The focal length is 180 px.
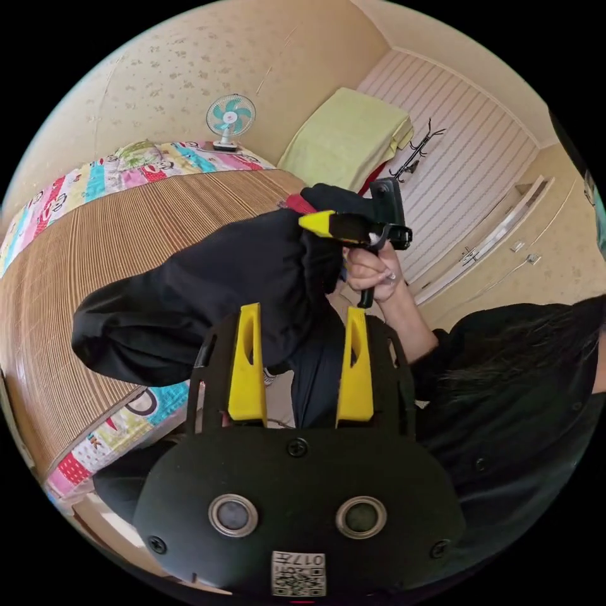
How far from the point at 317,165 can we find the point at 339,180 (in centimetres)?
28.7

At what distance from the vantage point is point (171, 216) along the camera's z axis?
1.368ft

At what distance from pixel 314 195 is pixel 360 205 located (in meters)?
0.15

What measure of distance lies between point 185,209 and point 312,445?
689 mm

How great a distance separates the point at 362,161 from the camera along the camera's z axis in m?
1.25

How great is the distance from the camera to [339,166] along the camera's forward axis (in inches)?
54.05

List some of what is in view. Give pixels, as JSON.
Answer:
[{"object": "pants", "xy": [209, 291]}, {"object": "mat", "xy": [95, 252]}, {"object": "patterned sheet", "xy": [95, 176]}, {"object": "fan", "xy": [230, 120]}]

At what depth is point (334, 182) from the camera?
58.02 inches

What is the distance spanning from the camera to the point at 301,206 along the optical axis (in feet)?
1.69

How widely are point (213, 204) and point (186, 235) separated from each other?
0.21 meters

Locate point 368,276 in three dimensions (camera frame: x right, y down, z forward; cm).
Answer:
(8.5, -4.5, 23.4)

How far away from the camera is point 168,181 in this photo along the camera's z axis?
19.73 inches

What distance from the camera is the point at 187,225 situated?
427 mm

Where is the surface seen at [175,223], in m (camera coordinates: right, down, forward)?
(-0.392, -0.256, 0.411)

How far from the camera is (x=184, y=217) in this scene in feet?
1.43
